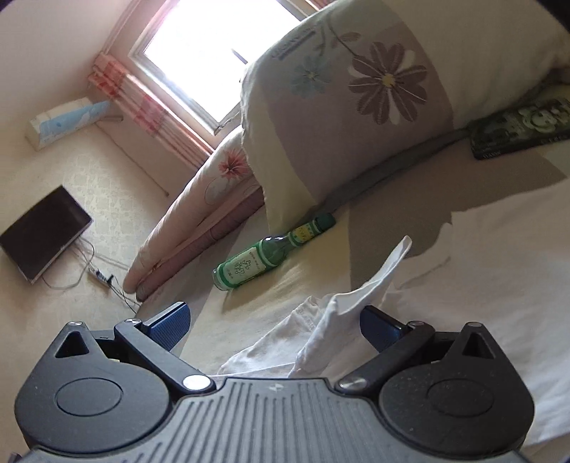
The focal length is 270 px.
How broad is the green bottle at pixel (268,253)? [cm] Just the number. 4.5
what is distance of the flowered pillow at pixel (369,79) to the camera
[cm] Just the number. 25.6
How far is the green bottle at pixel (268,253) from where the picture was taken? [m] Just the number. 0.402
